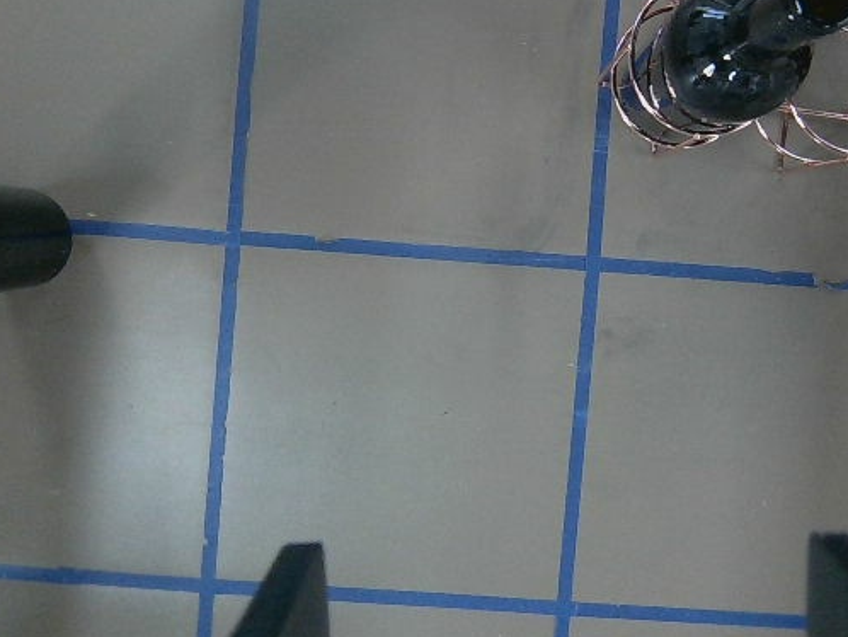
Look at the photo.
How far must the end effector travel sideways and vertically to aim directly at the bottle near (x=731, y=55)? No need to be exact.
=> 9 cm right, 13 cm up.
What is the distance between the camera and the bottle near (x=731, y=55)? No need to be exact.
=> Roughly 35 cm.
